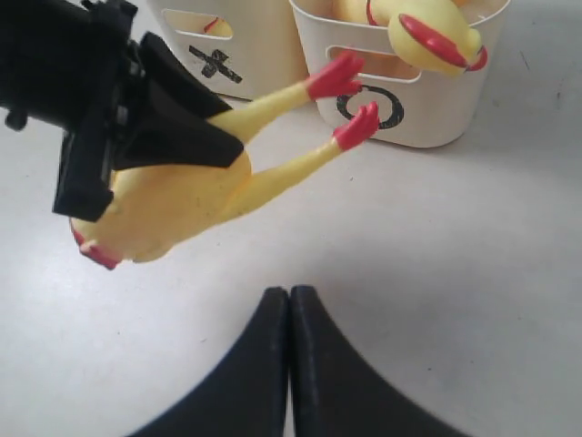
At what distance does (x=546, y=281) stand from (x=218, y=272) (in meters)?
0.27

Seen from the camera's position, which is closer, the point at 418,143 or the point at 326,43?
the point at 326,43

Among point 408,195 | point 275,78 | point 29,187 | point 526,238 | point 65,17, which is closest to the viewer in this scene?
point 65,17

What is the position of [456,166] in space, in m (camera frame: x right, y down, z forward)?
(0.156, -0.033, 0.422)

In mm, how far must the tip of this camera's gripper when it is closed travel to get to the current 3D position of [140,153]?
130

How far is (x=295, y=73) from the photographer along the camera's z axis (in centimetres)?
48.5

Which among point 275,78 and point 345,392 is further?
point 275,78

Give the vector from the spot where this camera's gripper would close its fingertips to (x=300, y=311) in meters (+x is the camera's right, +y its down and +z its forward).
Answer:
(0.003, -0.007, -0.020)

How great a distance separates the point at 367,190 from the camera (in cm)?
42.5

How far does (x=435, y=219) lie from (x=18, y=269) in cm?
40.5

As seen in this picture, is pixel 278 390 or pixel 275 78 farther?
pixel 275 78

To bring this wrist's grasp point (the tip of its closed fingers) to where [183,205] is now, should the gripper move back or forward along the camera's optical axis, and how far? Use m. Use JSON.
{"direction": "forward", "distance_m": 0.133}

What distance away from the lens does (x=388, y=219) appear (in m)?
0.40

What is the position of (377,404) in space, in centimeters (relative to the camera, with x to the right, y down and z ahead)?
(1.3, 3.0, 6.7)

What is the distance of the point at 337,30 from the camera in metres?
0.35

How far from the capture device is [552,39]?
0.49m

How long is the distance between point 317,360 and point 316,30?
1.058ft

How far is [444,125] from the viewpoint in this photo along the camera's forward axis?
0.40 meters

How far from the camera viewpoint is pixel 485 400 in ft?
1.03

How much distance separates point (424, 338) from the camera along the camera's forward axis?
0.34 metres

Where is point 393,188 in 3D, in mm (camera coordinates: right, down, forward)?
(97, -13, 421)

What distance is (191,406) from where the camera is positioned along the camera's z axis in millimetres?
67

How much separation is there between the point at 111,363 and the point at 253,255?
0.15 m

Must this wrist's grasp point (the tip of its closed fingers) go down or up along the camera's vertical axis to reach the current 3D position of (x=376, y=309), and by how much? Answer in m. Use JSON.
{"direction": "down", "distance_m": 0.055}

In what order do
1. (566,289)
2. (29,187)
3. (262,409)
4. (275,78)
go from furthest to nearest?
(29,187)
(275,78)
(566,289)
(262,409)

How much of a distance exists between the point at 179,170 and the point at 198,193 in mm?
18

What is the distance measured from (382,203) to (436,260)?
72 millimetres
